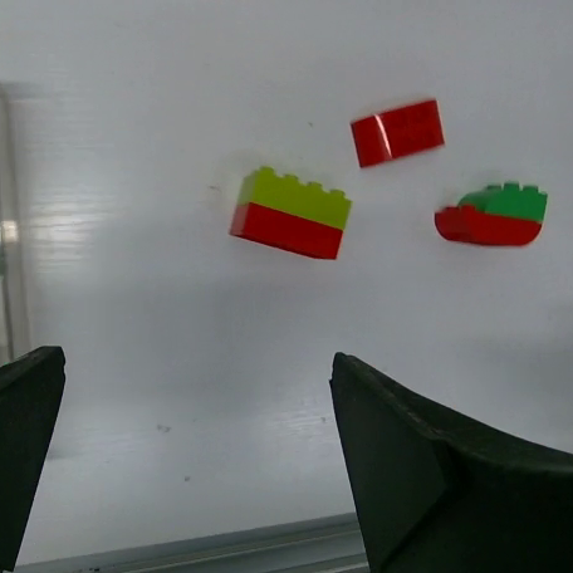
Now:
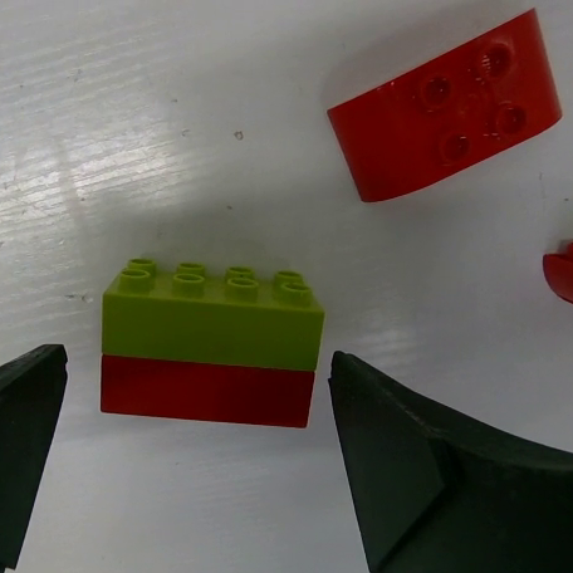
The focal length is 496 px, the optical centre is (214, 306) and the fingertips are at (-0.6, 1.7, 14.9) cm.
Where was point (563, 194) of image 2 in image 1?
[443, 185]
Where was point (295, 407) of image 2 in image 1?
[331, 247]
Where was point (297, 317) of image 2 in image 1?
[338, 200]
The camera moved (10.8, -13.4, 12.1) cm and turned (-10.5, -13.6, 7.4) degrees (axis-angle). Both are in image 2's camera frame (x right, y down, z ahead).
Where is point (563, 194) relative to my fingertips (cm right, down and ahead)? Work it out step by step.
In image 1: (443, 185)
Lens distortion: small
With the camera's turn undone = (443, 185) rotated by (10.5, 13.6, -7.4) degrees = (604, 8)
Shift in y = 8 - 194 = -186 px
Pixels from centre = 8 - 306 = -298 px
Depth = (focal length × move down - pixels from centre × move ahead) / shift = (496 × (-13.4) - (-298) × 12.1) / (-186) = (-6646.4 - (-3605.8)) / (-186) = -3040.6 / (-186) = 16.3 cm
Right of the camera = (x - centre x) × depth / focal length = (563 - 214) × 16.3 / 496 = 11.5 cm
Down from the camera = (y - centre y) × depth / focal length = (194 - 306) × 16.3 / 496 = -3.7 cm
Offset = (right, down, depth) - fingertips = (11.5, -3.7, 16.3) - (-0.6, 1.7, 14.9) = (12.1, -5.4, 1.4) cm
Between the fingers? no
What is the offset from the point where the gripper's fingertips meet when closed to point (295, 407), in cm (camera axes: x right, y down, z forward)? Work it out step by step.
In image 1: (331, 247)
Lens distortion: small
With the camera's turn undone = (331, 247) rotated by (10.5, 13.6, -7.4) degrees = (458, 116)
Shift in y = 116 - 407 = -291 px
Pixels from centre = 116 - 306 = -190 px
Depth = (focal length × move down - pixels from centre × move ahead) / shift = (496 × (-13.4) - (-190) × 12.1) / (-291) = (-6646.4 - (-2299)) / (-291) = -4347.4 / (-291) = 14.9 cm
Right of the camera = (x - centre x) × depth / focal length = (295 - 214) × 14.9 / 496 = 2.4 cm
Down from the camera = (y - centre y) × depth / focal length = (407 - 306) × 14.9 / 496 = 3.0 cm
Offset = (right, down, depth) - fingertips = (2.4, 3.0, 14.9) - (-0.6, 1.7, 14.9) = (3.0, 1.3, 0.0) cm
Between the fingers? maybe
